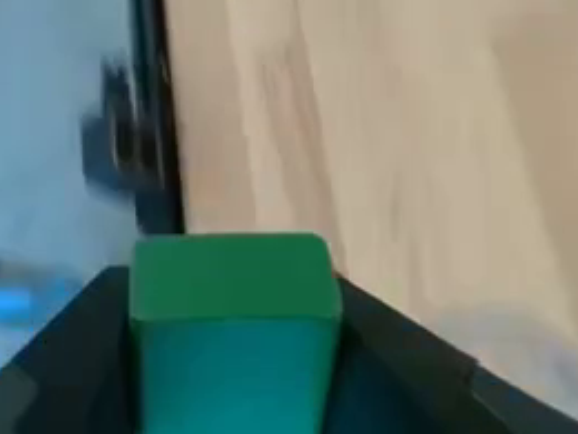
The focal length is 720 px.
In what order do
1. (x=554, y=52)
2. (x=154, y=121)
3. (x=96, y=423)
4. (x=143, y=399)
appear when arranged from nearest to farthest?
(x=96, y=423) → (x=143, y=399) → (x=554, y=52) → (x=154, y=121)

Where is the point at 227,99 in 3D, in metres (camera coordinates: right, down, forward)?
(-0.039, -0.072, 0.437)

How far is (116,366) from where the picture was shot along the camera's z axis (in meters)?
0.076

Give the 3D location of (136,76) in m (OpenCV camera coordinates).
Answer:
(-0.103, -0.094, 0.467)

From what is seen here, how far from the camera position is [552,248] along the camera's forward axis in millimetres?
338

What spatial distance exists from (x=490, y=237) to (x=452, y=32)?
0.110 m

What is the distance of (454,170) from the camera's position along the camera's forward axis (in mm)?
366

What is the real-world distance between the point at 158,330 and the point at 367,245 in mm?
294

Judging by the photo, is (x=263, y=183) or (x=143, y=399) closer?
(x=143, y=399)

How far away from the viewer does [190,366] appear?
0.088m

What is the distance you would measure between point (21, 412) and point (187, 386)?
3.1 centimetres

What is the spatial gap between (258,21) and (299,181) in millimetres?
112

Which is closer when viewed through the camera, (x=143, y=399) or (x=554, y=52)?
(x=143, y=399)

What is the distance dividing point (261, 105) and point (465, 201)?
5.19 inches

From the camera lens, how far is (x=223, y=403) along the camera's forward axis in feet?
0.305

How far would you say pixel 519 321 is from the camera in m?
0.336

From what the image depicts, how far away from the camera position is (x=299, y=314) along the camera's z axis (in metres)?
0.086

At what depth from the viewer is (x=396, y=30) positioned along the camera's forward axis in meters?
0.400

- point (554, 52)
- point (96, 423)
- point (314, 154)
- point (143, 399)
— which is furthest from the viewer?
point (314, 154)

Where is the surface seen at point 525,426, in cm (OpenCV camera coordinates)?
(1.9, 1.7, 6.6)

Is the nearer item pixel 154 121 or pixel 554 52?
pixel 554 52

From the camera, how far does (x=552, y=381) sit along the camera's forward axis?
32.6 cm

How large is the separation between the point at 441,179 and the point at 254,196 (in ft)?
0.337
